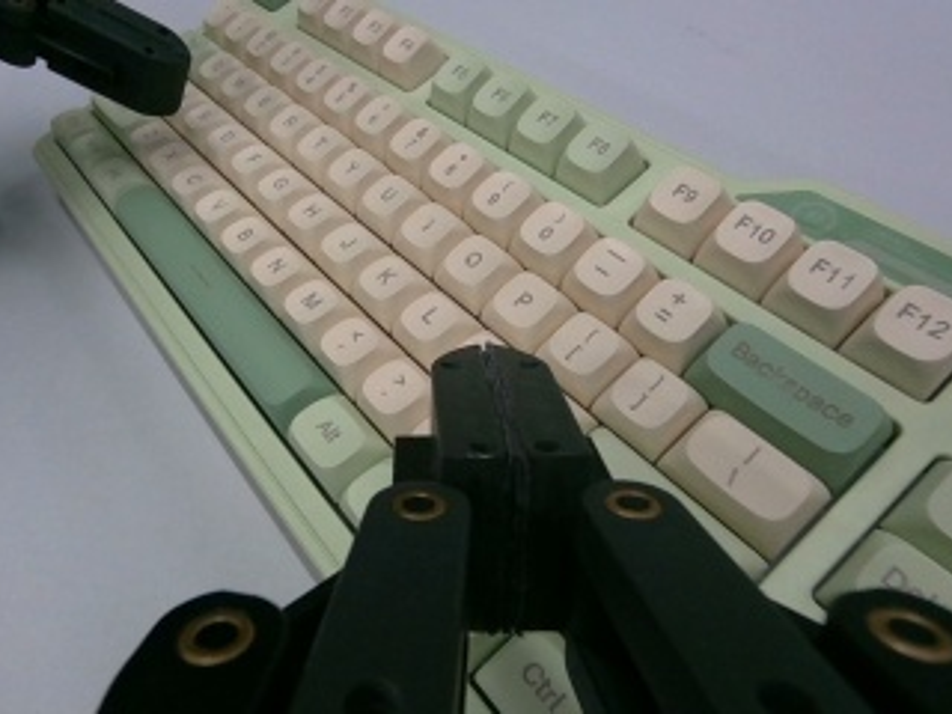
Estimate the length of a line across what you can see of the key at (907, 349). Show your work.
True span ≈ 1.9 cm
Edges: (889, 379), (941, 295)
Span in pixels = √((941 - 889)² + (379 - 295)²) = 99 px
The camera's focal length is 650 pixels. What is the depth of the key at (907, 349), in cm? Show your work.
Distance = focal length × true span / span in pixels = 650 × 1.9 / 99 = 12.5 cm
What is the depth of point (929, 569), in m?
0.108
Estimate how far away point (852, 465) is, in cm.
12.1
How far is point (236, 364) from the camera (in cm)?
16.8
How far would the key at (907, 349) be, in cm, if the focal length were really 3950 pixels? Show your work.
Distance = focal length × true span / span in pixels = 3950 × 1.9 / 99 = 75.8 cm
